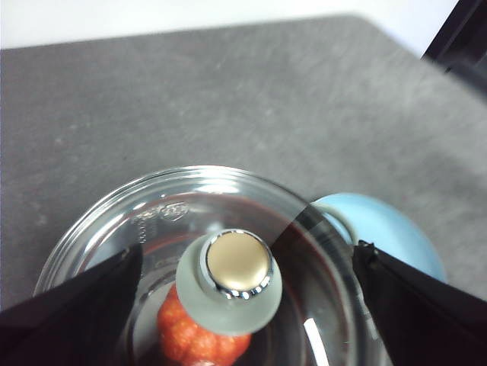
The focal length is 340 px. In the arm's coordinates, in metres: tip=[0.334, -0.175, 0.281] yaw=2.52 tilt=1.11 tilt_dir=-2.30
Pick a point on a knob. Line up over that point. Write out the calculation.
Knob: at (230, 281)
Where the gripper would land: (207, 358)
Gap right in the image ≈ 0.004 m
Gap up in the image ≈ 0.024 m
Image right, in the arm's axes = (cos(yaw), sin(yaw)) = (cos(2.52), sin(2.52)) = (-0.813, 0.582)
Image up, in the arm's axes = (-sin(yaw), cos(yaw)) = (-0.582, -0.813)
Move = gap right * image right + gap up * image up = 0.004 * (-0.813, 0.582) + 0.024 * (-0.582, -0.813) = (-0.017, -0.017) m
New position = tip + move = (0.334, -0.175) + (-0.017, -0.017) = (0.317, -0.192) m
Length of the move = sqrt((-0.017)^2 + (-0.017)^2) = 0.024 m
Already lined up (within 0.02 m)? 0.024 >= 0.02, so no
